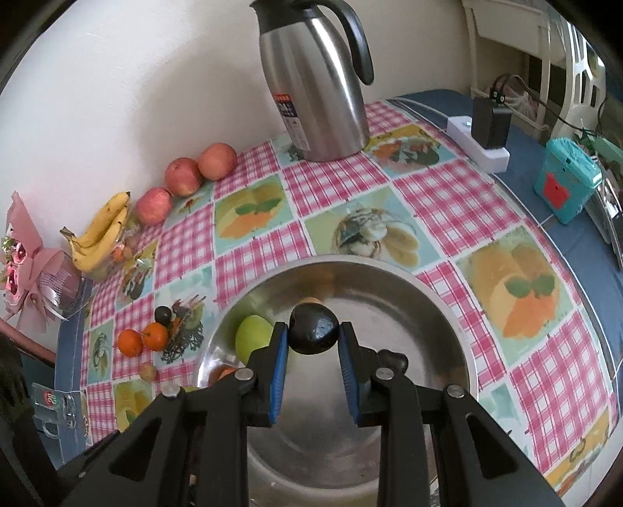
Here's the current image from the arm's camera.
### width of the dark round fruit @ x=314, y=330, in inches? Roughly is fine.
1 inch

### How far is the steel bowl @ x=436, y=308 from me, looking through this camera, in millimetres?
158 millimetres

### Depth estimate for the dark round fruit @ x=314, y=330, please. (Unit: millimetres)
112 millimetres

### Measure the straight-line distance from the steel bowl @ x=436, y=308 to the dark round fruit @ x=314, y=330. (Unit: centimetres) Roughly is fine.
10 centimetres

